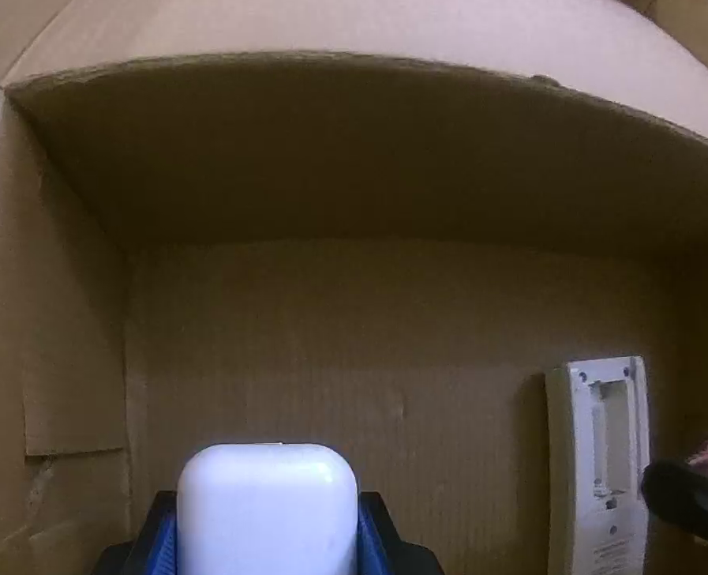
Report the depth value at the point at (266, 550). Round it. Approximately 9 cm.
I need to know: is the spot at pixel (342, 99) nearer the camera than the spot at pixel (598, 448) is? Yes
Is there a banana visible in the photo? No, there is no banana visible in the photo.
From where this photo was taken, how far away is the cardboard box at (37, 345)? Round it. That's 10 cm.
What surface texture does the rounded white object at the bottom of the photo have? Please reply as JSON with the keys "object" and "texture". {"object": "rounded white object", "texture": "smooth and glossy"}
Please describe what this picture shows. The picture shows the inside of a brown cardboard box containing a pale, remote-like device with an open recess, with a smooth, rounded white object in the foreground at the bottom edge.
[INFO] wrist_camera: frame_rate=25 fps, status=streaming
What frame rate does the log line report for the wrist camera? The log line reports a frame rate of 25 fps.
